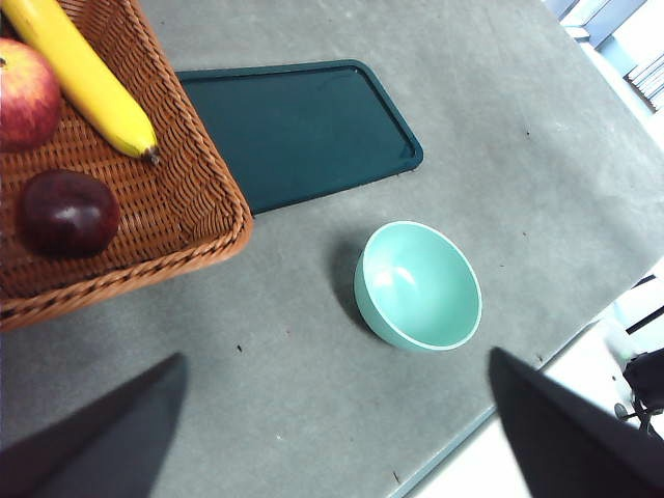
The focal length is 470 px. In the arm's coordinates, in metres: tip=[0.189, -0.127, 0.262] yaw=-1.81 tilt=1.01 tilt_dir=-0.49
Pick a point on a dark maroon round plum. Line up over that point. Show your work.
Dark maroon round plum: at (67, 213)
Going straight down, the gripper lands at: (203, 492)
Offset right in the image ≈ -0.115 m
Offset up in the image ≈ 0.137 m
Image right, in the arm's axes = (cos(yaw), sin(yaw)) = (cos(-1.81), sin(-1.81)) = (-0.237, -0.972)
Image up, in the arm's axes = (-sin(yaw), cos(yaw)) = (0.972, -0.237)
Move = offset right × image right + offset up × image up = -0.115 × (-0.237, -0.972) + 0.137 × (0.972, -0.237) = (0.160, 0.079) m
Goal = tip + move = (0.189, -0.127) + (0.160, 0.079) = (0.349, -0.048) m
Distance to move = √(0.160² + 0.079²) = 0.178 m
Lined up already (within 0.02 m)? 0.178 ≥ 0.02, so no
